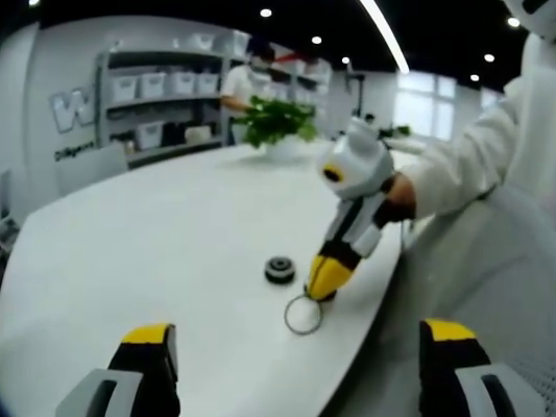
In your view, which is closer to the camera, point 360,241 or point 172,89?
point 360,241

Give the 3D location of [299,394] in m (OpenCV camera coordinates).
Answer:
(0.016, 0.164, 0.144)

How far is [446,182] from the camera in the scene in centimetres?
23.2

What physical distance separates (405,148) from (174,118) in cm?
322.5

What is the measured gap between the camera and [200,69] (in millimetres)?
2375

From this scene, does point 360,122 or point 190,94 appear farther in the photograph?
point 190,94

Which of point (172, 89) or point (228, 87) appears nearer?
point (228, 87)

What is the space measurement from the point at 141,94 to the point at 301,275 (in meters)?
2.234

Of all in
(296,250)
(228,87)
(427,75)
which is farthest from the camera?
(427,75)

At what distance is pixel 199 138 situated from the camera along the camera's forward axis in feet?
8.118

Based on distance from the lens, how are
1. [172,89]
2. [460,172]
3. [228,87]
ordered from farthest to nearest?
[172,89], [228,87], [460,172]

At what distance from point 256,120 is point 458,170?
0.797m

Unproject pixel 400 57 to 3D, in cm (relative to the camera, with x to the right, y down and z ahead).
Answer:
(239.8, -314.8, 324.3)

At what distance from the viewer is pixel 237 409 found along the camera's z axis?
12.9cm

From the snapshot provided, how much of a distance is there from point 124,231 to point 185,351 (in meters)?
0.343

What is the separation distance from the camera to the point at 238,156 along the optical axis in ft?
3.631

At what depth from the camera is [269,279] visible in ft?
0.935

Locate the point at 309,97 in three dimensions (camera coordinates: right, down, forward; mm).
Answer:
(570, -2148, 3867)

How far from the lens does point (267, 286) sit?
0.281 metres

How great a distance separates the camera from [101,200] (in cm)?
58.5

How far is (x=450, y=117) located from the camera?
11.305ft

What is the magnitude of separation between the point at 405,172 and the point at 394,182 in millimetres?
35

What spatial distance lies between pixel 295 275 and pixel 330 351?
12.8 centimetres
